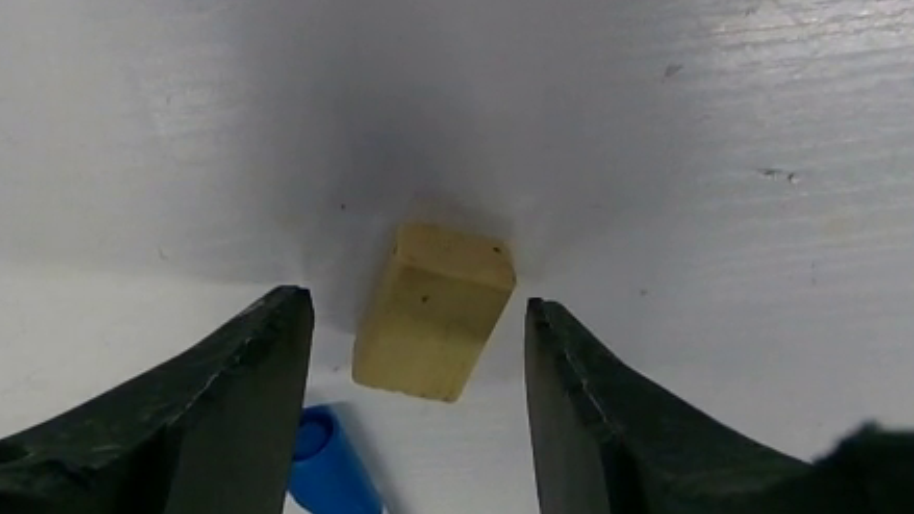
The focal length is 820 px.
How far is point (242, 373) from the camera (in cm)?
10.5
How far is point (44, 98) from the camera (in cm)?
13.2
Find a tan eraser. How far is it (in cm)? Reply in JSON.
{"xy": [448, 281], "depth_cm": 14.0}
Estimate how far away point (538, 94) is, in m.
0.13
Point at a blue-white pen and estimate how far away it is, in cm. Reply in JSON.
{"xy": [332, 485], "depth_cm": 17.7}
